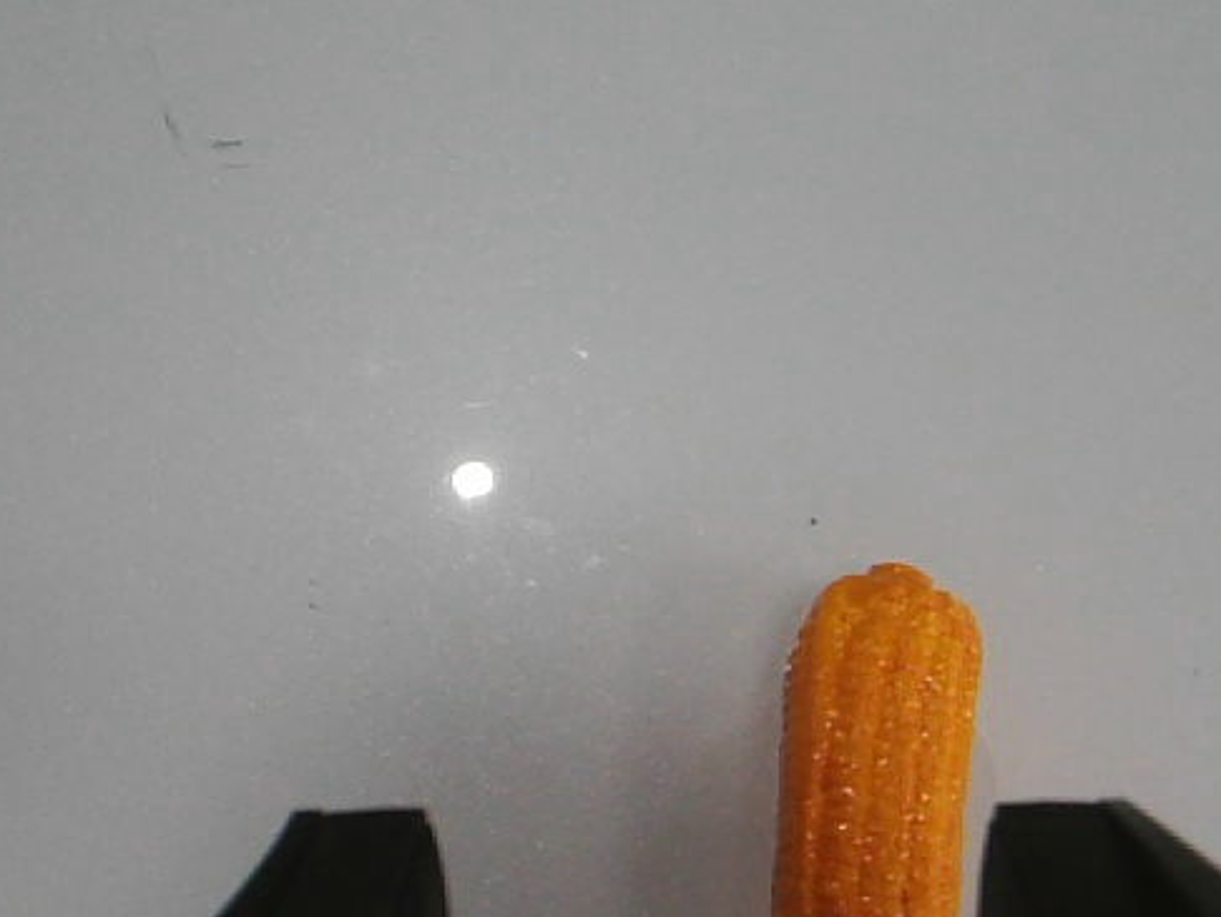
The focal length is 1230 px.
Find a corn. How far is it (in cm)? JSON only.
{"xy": [883, 682], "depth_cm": 28.7}
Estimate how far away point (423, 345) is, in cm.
38.1
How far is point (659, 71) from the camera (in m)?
0.436
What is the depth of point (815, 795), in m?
0.278
